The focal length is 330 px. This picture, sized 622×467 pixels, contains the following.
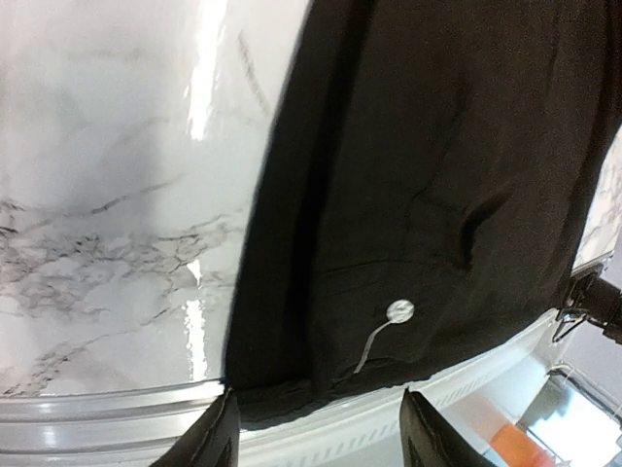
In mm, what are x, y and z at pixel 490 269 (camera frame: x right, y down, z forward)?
(109, 19, 186)

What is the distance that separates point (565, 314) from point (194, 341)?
0.485 meters

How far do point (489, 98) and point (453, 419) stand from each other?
0.342 meters

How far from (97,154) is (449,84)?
128 mm

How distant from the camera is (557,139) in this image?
6.95 inches

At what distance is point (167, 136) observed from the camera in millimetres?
87

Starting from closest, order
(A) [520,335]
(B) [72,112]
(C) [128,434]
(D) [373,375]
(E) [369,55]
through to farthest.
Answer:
(B) [72,112], (E) [369,55], (C) [128,434], (D) [373,375], (A) [520,335]

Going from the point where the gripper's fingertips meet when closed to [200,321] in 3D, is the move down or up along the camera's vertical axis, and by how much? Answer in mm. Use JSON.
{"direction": "up", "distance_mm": 22}

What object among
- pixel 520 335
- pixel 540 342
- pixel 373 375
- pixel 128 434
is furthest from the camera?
pixel 540 342

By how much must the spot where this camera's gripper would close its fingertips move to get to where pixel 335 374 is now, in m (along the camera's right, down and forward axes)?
(0.008, 0.010, 0.053)

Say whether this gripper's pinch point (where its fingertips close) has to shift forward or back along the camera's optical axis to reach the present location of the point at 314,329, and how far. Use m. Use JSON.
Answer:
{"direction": "forward", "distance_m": 0.036}

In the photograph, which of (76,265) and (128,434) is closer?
(76,265)

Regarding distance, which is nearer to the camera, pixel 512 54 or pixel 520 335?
pixel 512 54

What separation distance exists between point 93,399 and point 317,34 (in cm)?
16.5

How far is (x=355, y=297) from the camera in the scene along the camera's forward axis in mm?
133

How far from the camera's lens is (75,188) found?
78mm

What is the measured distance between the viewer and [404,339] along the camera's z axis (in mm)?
163

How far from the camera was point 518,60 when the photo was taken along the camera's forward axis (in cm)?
13.2

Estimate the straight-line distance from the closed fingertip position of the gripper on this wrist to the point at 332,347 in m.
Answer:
0.046

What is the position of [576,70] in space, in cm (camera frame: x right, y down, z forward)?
(18.5, -12.0, 16.1)

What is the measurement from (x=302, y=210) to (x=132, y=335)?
0.079m

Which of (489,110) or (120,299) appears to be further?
(489,110)

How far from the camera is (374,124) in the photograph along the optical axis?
105 millimetres

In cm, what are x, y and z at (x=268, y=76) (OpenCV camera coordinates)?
(-1.5, -5.1, 9.3)

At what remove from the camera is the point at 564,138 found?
181mm

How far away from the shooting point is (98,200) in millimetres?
83

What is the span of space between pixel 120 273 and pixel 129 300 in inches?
0.43
